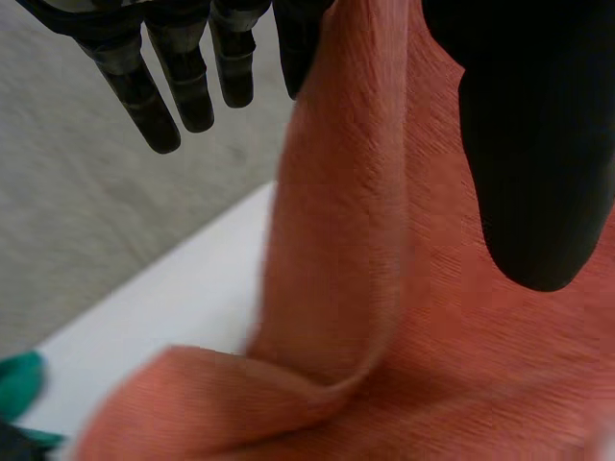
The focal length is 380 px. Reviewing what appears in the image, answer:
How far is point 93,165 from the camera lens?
19.32 inches

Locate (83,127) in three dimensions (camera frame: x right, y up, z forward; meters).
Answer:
(-0.288, 0.136, 0.478)

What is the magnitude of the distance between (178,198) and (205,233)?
0.067m

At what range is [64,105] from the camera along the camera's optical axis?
18.19 inches

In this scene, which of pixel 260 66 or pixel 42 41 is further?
pixel 260 66

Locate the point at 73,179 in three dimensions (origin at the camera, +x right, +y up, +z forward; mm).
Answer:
(-300, 70, 477)

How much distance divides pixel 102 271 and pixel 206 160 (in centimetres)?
21.9

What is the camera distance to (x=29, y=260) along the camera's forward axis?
457 millimetres

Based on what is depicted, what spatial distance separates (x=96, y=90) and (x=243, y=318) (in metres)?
0.351

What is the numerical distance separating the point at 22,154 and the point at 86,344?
23.8cm

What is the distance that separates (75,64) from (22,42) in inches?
2.08

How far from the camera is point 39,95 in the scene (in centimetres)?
44.5

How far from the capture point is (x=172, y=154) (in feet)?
1.820

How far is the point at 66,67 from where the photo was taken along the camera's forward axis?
0.461 meters

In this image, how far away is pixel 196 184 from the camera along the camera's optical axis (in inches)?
22.89

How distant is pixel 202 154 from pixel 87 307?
271 mm

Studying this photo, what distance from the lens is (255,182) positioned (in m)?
0.646

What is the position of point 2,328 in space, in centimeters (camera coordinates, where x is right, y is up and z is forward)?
(-36.5, -11.4, 44.5)

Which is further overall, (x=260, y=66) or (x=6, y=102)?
(x=260, y=66)

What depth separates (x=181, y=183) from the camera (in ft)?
1.859

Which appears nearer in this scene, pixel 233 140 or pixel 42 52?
pixel 42 52
